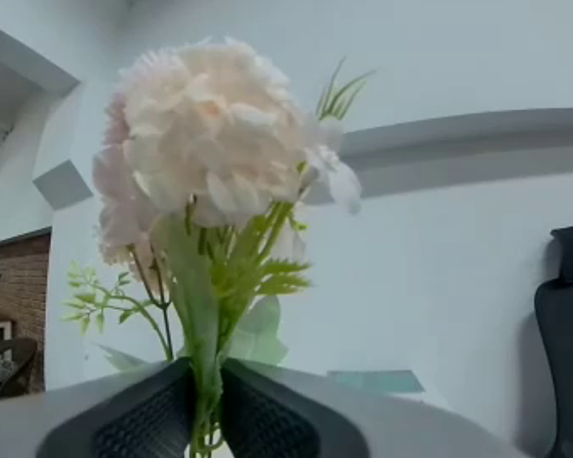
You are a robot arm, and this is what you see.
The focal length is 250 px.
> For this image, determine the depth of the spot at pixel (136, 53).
1162 mm.
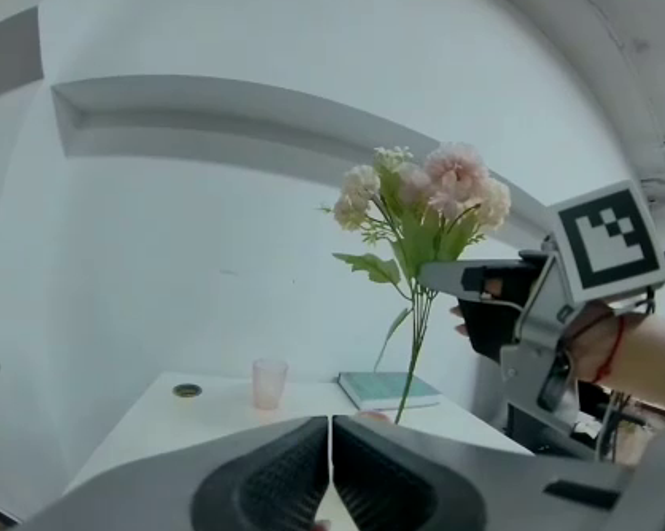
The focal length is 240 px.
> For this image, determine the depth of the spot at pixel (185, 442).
294 mm.
